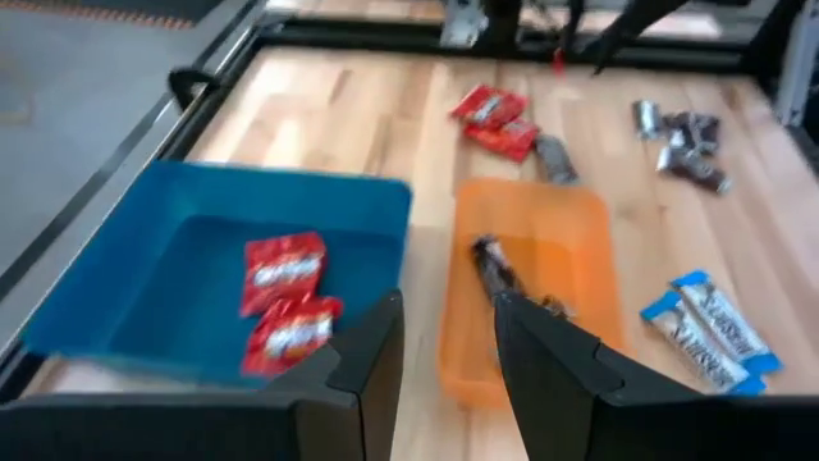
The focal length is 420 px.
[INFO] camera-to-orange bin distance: 15.4 in
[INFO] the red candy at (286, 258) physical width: 2.8 in
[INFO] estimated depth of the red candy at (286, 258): 15.0 in
